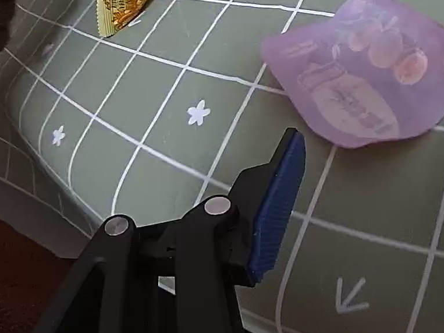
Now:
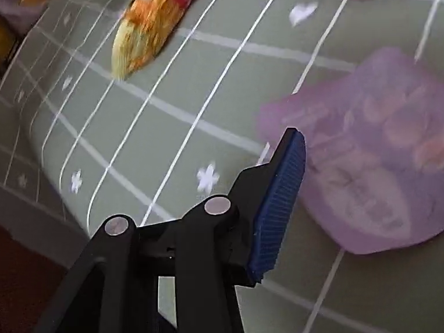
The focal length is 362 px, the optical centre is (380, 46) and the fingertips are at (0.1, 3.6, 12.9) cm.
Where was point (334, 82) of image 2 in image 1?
[320, 23]
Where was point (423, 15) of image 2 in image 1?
out of view
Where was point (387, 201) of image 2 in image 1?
[377, 113]
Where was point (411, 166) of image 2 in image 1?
[392, 81]
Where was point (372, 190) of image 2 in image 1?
[362, 103]
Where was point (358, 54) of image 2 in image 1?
[338, 3]
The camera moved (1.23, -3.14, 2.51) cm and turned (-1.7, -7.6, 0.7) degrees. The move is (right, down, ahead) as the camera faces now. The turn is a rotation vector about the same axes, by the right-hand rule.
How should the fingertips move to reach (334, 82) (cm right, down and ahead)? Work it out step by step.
Match in image 1: (320, 23)
Lens distortion: small
Without the rotation = (320, 23) rotated by (1.7, 7.6, -0.7) degrees = (368, 13)
Shift in y = 13 − 82 = -69 px
Pixels from centre = 13 − 46 = -33 px
Depth = (focal length × move down − pixels from centre × move ahead) / shift = (362 × (-3.14) − (-33) × 2.51) / (-69) = (-1136.68 − (-82.83)) / (-69) = -1053.85 / (-69) = 15.3 cm
Right of the camera = (x − centre x) × depth / focal length = (334 − 380) × 15.3 / 362 = -1.9 cm
Down from the camera = (y − centre y) × depth / focal length = (82 − 46) × 15.3 / 362 = 1.5 cm
Offset = (right, down, depth) − fingertips = (-1.9, 1.5, 15.3) − (0.1, 3.6, 12.9) = (-2.0, -2.1, 2.4) cm
Between the fingers? no
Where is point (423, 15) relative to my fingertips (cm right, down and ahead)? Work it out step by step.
Match in image 1: out of view, so can't triangulate
Depth ≈ 17.5 cm
Right of the camera = (x − centre x) × depth / focal length = (423 − 380) × 17.5 / 362 = 2.1 cm
Down from the camera = (y − centre y) × depth / focal length = (15 − 46) × 17.5 / 362 = -1.5 cm
Offset = (right, down, depth) − fingertips = (2.1, -1.5, 17.5) − (0.1, 3.6, 12.9) = (2.0, -5.1, 4.6) cm
Between the fingers? no
